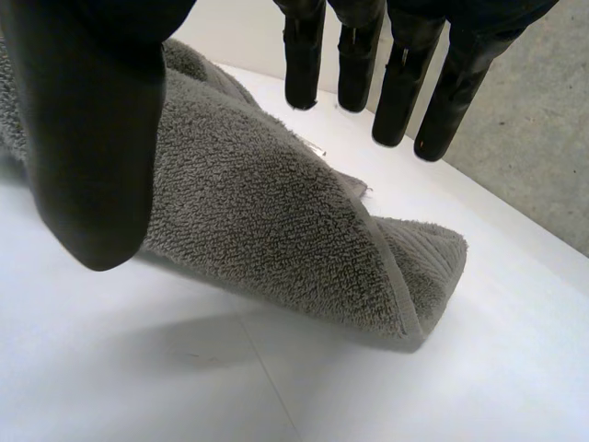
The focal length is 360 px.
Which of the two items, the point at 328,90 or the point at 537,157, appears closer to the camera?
the point at 537,157

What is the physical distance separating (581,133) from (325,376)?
0.533 metres

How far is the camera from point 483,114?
0.612 metres

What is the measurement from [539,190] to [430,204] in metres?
0.206

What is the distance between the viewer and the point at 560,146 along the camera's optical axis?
52.6cm

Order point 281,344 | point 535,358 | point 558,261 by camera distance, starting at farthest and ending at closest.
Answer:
point 558,261
point 535,358
point 281,344

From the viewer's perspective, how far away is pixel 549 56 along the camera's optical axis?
0.534m

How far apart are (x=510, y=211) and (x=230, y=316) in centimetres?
51.2

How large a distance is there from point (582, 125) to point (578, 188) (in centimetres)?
8.8

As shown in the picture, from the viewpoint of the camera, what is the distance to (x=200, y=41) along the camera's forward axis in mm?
623

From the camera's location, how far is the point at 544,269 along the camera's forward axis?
16.76 inches

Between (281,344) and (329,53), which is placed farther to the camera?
(329,53)

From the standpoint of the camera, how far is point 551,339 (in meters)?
0.314

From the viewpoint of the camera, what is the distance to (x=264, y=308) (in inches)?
9.07

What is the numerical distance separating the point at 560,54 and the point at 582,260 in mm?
298

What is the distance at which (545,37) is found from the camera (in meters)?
0.537

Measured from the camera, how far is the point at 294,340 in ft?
0.717

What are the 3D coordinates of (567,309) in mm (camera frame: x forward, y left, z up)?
(365, -281, -93)

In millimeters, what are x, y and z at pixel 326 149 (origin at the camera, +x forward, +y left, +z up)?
(522, -50, 98)

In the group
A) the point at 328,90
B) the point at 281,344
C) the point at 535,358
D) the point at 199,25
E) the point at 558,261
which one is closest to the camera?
the point at 281,344

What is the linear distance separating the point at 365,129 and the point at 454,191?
0.659 feet

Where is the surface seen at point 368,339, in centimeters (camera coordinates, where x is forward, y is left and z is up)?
(23.8, -5.1, -8.0)

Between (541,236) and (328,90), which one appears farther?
(328,90)
